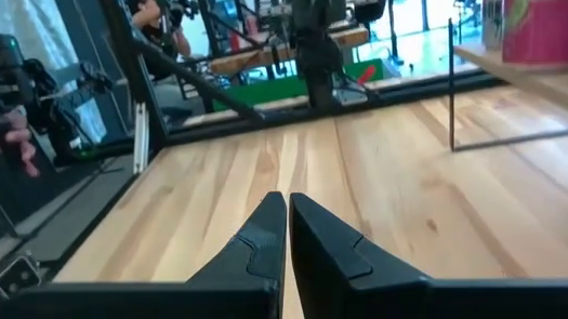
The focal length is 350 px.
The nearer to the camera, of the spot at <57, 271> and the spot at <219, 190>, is the spot at <57, 271>.
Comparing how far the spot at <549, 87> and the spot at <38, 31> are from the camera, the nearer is the spot at <549, 87>.
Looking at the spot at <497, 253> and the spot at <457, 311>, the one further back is the spot at <497, 253>.
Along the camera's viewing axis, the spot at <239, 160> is 623 millimetres out.
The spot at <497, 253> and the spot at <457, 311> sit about 347 millimetres from each other.
